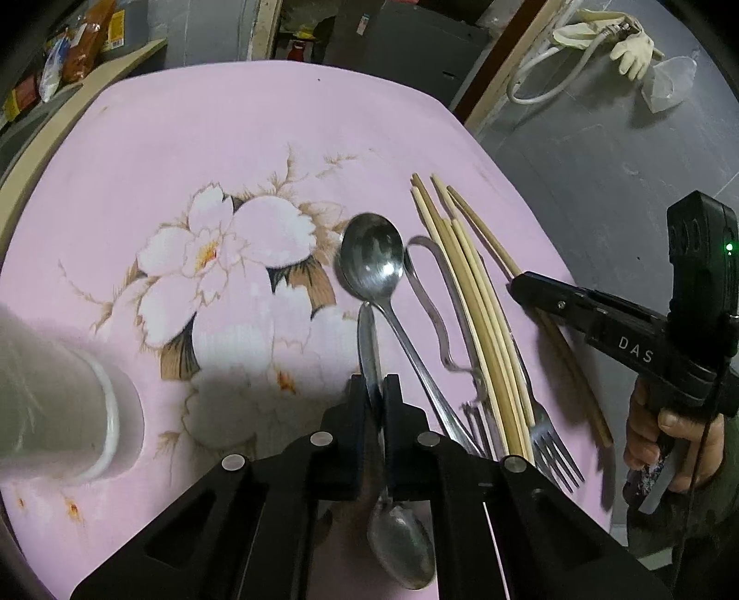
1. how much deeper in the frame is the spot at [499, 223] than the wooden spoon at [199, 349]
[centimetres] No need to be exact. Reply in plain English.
There isn't a wooden spoon in this view.
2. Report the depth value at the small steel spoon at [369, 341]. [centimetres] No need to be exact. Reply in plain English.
Its depth is about 13 cm.
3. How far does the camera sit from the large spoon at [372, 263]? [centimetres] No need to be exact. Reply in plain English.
Maybe 14 cm.
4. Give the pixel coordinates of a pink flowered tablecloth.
[231, 139]
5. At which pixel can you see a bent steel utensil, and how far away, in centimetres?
[432, 300], 16 cm
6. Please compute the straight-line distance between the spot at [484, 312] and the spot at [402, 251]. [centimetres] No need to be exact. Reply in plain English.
6 cm or so.
